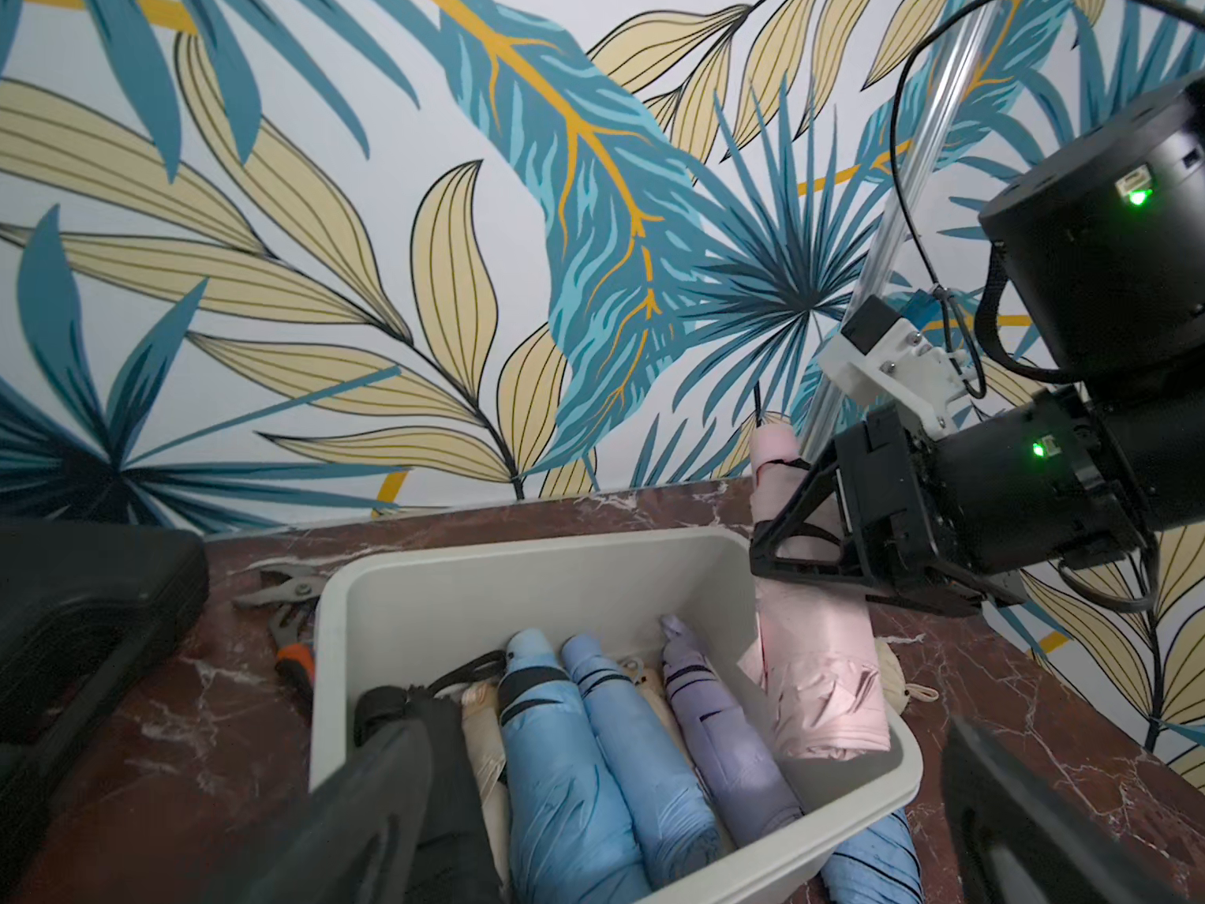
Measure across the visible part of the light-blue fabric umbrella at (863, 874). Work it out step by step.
True size ~ 6.8 cm
Edge pixels: (825, 884), (917, 861)
Apparent size = sqrt((917 - 825)**2 + (884 - 861)**2) = 95 px
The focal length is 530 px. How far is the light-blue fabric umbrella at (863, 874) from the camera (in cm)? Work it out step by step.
Depth = focal length * true size / apparent size = 530 * 6.8 / 95 = 37.9 cm
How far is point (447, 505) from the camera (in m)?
0.627
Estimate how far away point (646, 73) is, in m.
0.549
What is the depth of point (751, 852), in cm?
22.6
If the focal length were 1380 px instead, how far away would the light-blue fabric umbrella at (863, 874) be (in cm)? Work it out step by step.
Depth = focal length * true size / apparent size = 1380 * 6.8 / 95 = 98.8 cm
